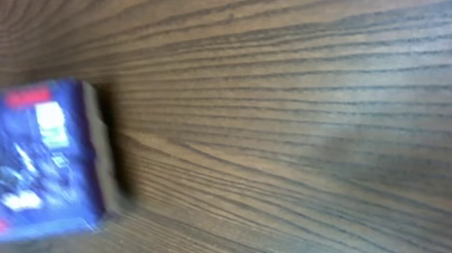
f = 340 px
Longest side of the barcode — how long?
3.8 cm
What is the distance between the camera and the barcode?
27.2 cm
